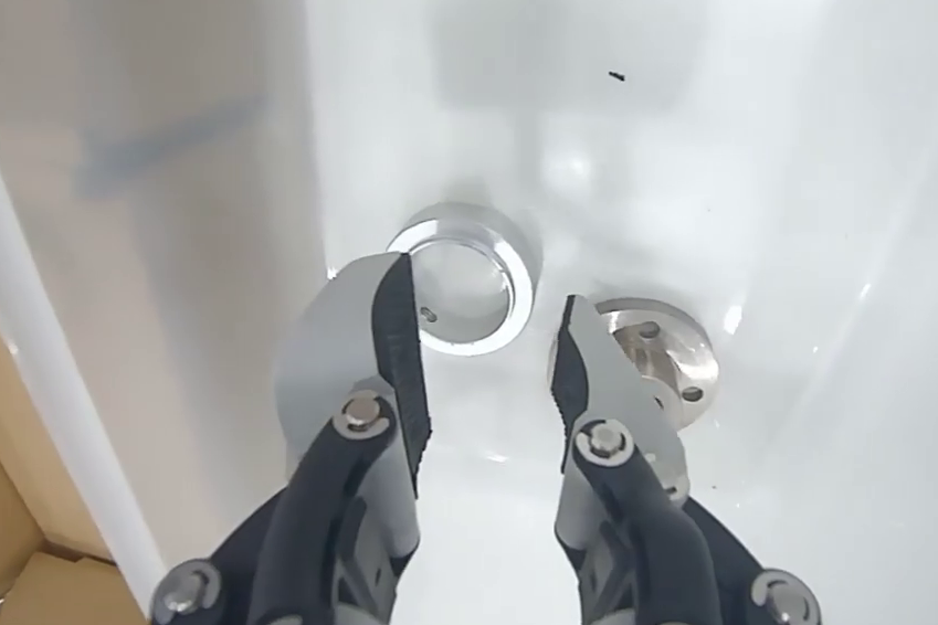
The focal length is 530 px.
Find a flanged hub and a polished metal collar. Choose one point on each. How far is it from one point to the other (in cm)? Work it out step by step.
Flanged hub: pixel (666, 362), depth ≈ 16.5 cm
Polished metal collar: pixel (506, 253), depth ≈ 15.7 cm
Gap in the image plane ≈ 6.1 cm
Depth gap = 16.5 − 15.7 = 0.8 cm
Distance = √(gap in the image plane² + depth gap²) = √(6.1² + 0.8²) = 6.2 cm
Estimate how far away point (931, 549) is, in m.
0.208
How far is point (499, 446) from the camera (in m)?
0.215
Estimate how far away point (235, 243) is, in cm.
15.0
